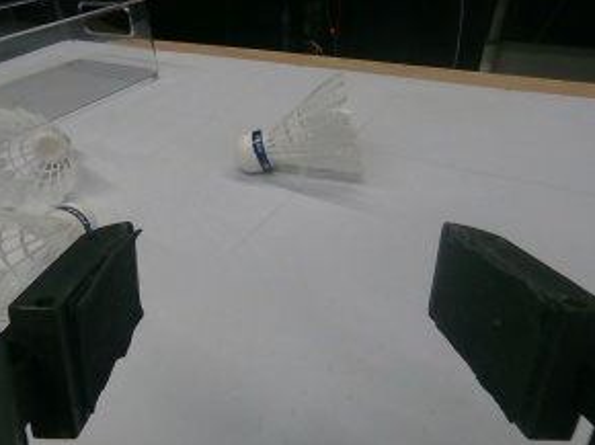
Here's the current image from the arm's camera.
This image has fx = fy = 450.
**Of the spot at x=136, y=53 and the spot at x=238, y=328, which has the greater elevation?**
The spot at x=136, y=53 is higher.

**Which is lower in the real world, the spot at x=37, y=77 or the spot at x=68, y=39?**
The spot at x=37, y=77 is lower.

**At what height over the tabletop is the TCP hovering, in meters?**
The drop is 0.07 m.

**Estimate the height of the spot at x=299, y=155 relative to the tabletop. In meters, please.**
Its height is 0.02 m.

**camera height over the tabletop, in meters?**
It's 0.14 m up.

